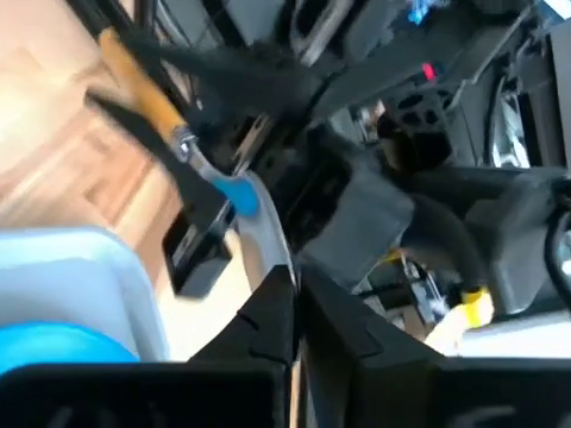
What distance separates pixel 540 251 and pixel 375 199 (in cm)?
9.0

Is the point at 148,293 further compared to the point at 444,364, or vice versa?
the point at 148,293

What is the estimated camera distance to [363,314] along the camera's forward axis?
0.249 ft

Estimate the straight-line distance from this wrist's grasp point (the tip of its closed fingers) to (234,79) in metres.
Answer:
0.101

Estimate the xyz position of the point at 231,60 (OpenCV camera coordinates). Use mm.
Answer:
(-24, -67, 168)

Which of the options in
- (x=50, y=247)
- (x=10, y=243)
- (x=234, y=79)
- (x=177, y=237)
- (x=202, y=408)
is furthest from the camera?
(x=50, y=247)

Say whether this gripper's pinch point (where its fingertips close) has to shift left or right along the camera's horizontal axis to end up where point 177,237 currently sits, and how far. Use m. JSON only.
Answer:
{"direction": "left", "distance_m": 0.067}

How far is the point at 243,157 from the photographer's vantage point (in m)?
0.182

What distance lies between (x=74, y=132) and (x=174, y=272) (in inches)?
9.46

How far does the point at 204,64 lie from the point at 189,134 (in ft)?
0.102

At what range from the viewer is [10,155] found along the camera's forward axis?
0.968 ft

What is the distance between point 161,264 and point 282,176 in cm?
28.2

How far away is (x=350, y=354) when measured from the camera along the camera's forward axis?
2.44 inches

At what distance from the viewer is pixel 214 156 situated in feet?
0.589

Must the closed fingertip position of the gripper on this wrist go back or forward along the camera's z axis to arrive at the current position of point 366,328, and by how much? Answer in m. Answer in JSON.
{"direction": "back", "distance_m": 0.040}

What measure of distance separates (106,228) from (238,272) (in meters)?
0.239

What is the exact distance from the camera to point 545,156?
3.536 metres

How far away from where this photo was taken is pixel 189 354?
416 mm

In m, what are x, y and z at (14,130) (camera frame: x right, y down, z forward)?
(-0.225, -0.070, 0.305)

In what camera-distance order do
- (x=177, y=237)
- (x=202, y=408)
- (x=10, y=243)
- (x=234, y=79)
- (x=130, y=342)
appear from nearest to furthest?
(x=202, y=408), (x=234, y=79), (x=177, y=237), (x=10, y=243), (x=130, y=342)

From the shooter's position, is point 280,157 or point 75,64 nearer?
point 280,157

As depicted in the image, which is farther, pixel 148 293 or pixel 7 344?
pixel 148 293

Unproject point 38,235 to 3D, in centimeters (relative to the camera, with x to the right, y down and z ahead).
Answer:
(-18.6, 1.7, 27.9)

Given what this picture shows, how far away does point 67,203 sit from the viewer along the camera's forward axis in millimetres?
330

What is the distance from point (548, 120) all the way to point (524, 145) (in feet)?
0.916

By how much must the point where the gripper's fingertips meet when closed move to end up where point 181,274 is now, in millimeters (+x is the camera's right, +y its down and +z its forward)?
(-59, 14, 93)

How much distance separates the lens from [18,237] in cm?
26.4
